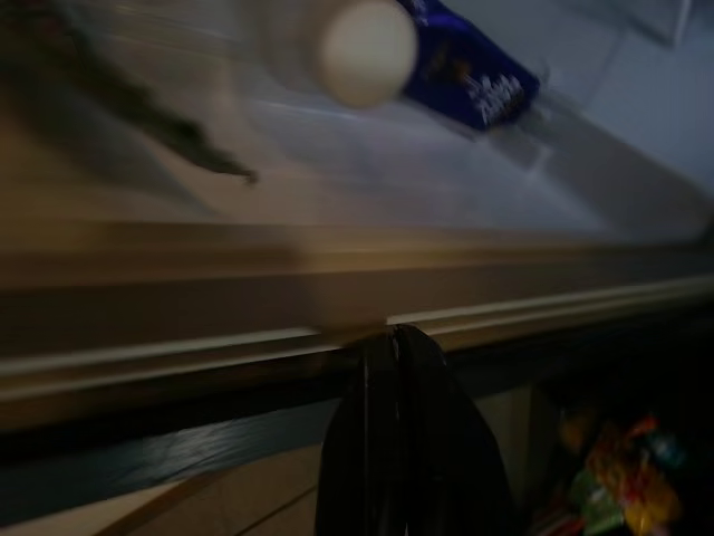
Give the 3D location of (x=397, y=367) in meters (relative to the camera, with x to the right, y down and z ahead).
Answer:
(0.008, 0.020, 0.087)

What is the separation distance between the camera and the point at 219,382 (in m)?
0.104

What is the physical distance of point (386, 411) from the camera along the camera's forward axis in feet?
0.252

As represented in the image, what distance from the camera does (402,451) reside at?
0.072 m

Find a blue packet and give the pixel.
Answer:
[475,67]

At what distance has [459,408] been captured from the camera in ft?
0.253

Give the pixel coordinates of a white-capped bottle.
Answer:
[366,50]

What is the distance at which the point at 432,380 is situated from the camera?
82 millimetres

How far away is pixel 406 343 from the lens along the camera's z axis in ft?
0.302

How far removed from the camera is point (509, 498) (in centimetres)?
6.6

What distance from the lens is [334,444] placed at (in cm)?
7.3
